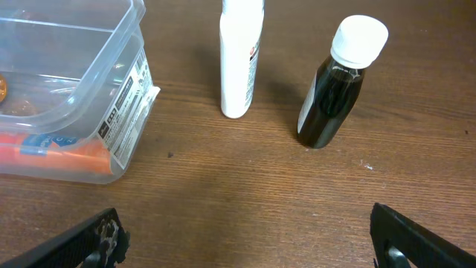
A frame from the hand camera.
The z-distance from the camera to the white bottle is 17 centimeters.
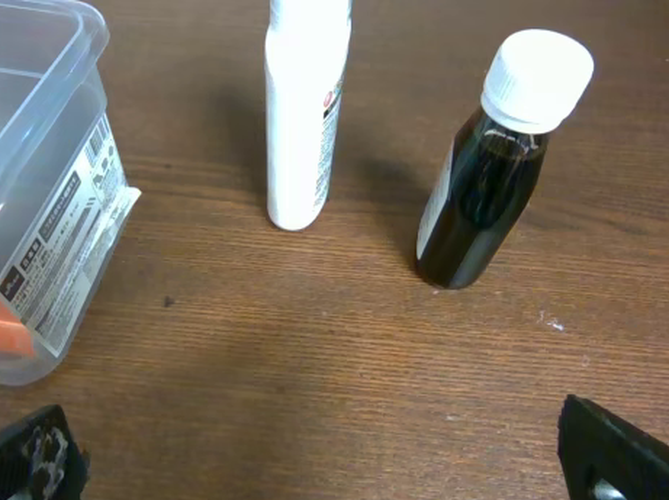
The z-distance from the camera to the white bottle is 22 centimeters.
